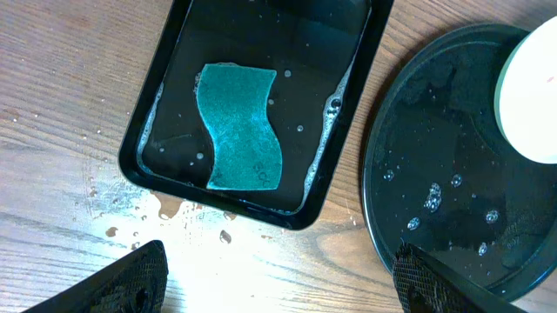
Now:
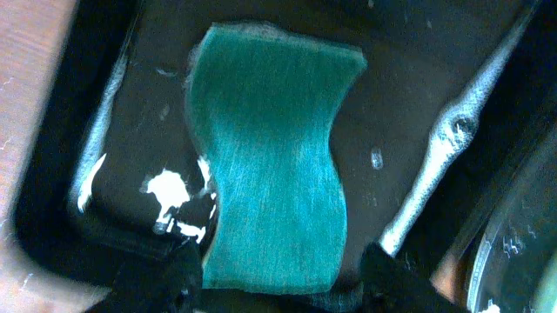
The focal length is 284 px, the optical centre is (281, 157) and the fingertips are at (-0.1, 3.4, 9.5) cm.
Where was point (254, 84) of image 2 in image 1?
[227, 86]
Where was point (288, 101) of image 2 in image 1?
[243, 93]
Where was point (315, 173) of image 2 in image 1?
[261, 129]
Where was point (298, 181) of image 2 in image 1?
[253, 133]
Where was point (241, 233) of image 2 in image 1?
[226, 160]
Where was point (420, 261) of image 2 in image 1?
[326, 173]
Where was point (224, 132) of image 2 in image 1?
[215, 110]
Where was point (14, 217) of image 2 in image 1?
[119, 157]
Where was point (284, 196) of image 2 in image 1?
[247, 143]
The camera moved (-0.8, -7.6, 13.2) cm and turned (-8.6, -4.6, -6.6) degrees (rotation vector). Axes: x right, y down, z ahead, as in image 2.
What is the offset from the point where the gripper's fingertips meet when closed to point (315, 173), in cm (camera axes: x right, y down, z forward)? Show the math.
Match in image 1: (261, 129)
Lens distortion: small
With the camera's turn undone = (261, 129) rotated by (8.6, 4.6, 6.6) degrees = (290, 84)
Shift in y = 84 − 173 = -89 px
Pixels from centre = 84 − 157 = -73 px
Depth = (focal length × move down − pixels from centre × move ahead) / shift = (284 × (-7.6) − (-73) × 13.2) / (-89) = (-2158.4 − (-963.6)) / (-89) = -1194.8 / (-89) = 13.4 cm
Right of the camera = (x − centre x) × depth / focal length = (315 − 281) × 13.4 / 284 = 1.6 cm
Down from the camera = (y − centre y) × depth / focal length = (173 − 157) × 13.4 / 284 = 0.8 cm
From the fingertips = (right, down, depth) − fingertips = (1.6, 0.8, 13.4) − (-0.1, 3.4, 9.5) = (1.7, -2.6, 3.9) cm
Between the fingers? no
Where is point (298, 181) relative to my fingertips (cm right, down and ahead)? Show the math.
Match in image 1: (253, 133)
Lens distortion: small
With the camera's turn undone = (253, 133) rotated by (8.6, 4.6, 6.6) degrees = (281, 88)
Shift in y = 88 − 181 = -93 px
Pixels from centre = 88 − 157 = -69 px
Depth = (focal length × move down − pixels from centre × move ahead) / shift = (284 × (-7.6) − (-69) × 13.2) / (-93) = (-2158.4 − (-910.8)) / (-93) = -1247.6 / (-93) = 13.4 cm
Right of the camera = (x − centre x) × depth / focal length = (298 − 281) × 13.4 / 284 = 0.8 cm
Down from the camera = (y − centre y) × depth / focal length = (181 − 157) × 13.4 / 284 = 1.1 cm
From the fingertips = (right, down, depth) − fingertips = (0.8, 1.1, 13.4) − (-0.1, 3.4, 9.5) = (0.9, -2.3, 3.9) cm
Between the fingers? no
